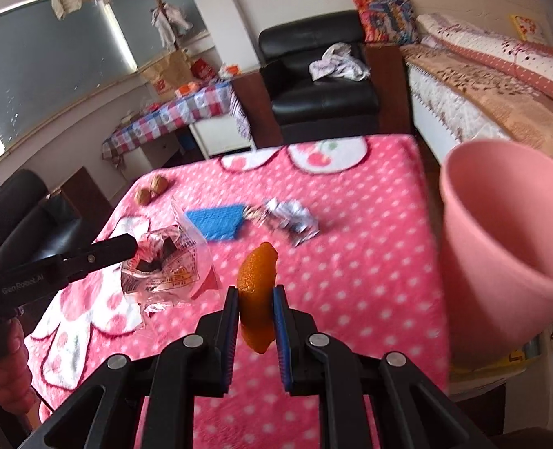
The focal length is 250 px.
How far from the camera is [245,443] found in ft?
0.369

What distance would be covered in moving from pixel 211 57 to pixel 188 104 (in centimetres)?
76.2

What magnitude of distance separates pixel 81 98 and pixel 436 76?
2.290 meters

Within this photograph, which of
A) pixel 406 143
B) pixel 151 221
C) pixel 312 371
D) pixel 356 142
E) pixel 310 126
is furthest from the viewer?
pixel 310 126

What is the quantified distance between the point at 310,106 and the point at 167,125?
0.931m

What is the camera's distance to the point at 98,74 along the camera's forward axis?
1.490 metres

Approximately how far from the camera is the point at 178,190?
40.4 cm

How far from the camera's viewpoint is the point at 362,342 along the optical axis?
14.8cm

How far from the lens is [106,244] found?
139 millimetres

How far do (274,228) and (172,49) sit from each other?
2049mm

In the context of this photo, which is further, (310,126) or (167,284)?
(310,126)

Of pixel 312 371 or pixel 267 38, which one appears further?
pixel 267 38

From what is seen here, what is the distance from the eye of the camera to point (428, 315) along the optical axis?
0.138 metres

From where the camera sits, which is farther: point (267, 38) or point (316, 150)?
point (267, 38)

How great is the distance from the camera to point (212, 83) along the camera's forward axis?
4.581 feet

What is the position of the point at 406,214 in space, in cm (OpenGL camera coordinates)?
(12.1, 1.0, -21.2)

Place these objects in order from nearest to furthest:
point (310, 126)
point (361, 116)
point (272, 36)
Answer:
point (361, 116) < point (310, 126) < point (272, 36)

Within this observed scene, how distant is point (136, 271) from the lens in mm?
149

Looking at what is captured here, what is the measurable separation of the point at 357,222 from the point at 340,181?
7.4 centimetres

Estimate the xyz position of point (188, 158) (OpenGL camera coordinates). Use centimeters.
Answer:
(-73.2, 56.4, -197.0)

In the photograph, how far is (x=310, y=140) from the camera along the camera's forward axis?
4.330 ft

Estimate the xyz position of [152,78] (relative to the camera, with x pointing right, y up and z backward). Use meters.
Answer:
(-0.897, 1.099, -1.469)

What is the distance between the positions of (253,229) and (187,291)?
0.143m
